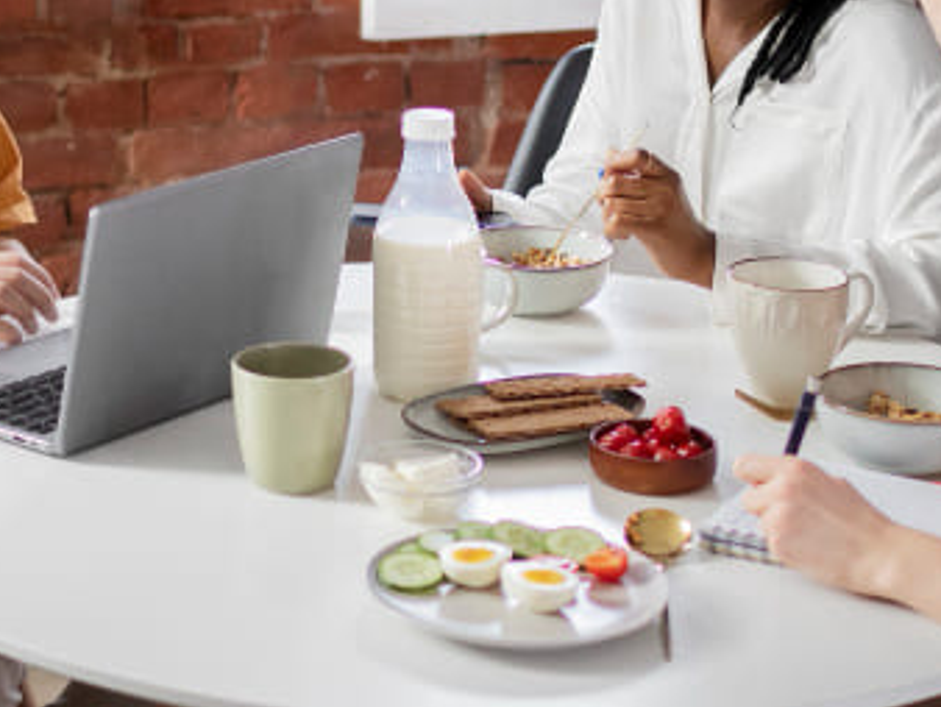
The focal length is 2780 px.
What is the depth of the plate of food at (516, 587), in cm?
171.2
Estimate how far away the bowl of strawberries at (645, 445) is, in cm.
190.2
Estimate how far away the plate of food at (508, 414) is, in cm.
200.4
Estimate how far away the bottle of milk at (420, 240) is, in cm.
206.4
